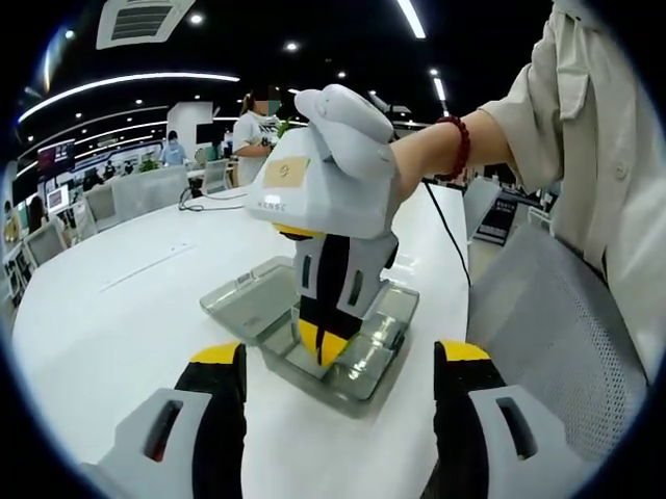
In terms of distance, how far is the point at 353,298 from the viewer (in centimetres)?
15.4

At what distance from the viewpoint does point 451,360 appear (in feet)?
0.28

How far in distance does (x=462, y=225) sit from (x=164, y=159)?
408.6 cm

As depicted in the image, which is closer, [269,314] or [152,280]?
[269,314]

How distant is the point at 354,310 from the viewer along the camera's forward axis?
15.2 centimetres

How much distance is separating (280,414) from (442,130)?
0.30 metres

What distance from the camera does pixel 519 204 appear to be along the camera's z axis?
83.32 inches

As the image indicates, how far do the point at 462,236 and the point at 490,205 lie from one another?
78.9 centimetres

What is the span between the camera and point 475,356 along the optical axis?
0.281 ft

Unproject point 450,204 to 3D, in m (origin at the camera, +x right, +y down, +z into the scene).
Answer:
(0.576, -0.226, 1.009)

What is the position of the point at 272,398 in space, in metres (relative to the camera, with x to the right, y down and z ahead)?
(-0.063, 0.143, 0.165)

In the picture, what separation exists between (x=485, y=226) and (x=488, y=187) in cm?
172.2

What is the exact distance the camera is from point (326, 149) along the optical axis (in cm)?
8.7

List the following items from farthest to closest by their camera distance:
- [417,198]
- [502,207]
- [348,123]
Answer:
[502,207] > [417,198] > [348,123]

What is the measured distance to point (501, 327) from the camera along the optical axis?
21.5 centimetres

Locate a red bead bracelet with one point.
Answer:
[461, 147]

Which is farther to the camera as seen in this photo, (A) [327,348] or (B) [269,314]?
(B) [269,314]

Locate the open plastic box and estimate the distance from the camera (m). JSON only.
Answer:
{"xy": [359, 365], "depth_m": 0.210}

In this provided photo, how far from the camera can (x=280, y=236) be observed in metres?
0.52
